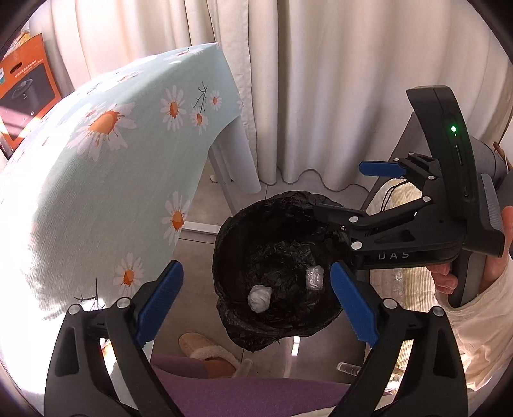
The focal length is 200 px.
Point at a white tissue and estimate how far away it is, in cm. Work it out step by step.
Location: (259, 299)
Opposite edges: (247, 297), (270, 300)
Apparent span = sqrt((270 - 247)^2 + (300 - 297)^2) = 23 px
Actual span ≈ 4.5 cm
Distance from the camera = focal length * actual span / apparent span = 200 * 4.5 / 23 = 39.1 cm
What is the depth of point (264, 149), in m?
0.830
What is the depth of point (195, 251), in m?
0.809
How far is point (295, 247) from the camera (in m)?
0.460
